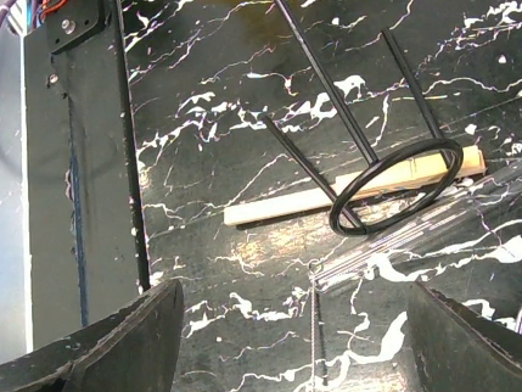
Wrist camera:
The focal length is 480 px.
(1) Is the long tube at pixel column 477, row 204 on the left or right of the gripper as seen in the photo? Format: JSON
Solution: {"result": "right"}
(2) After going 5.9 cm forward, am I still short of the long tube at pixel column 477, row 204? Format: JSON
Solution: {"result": true}
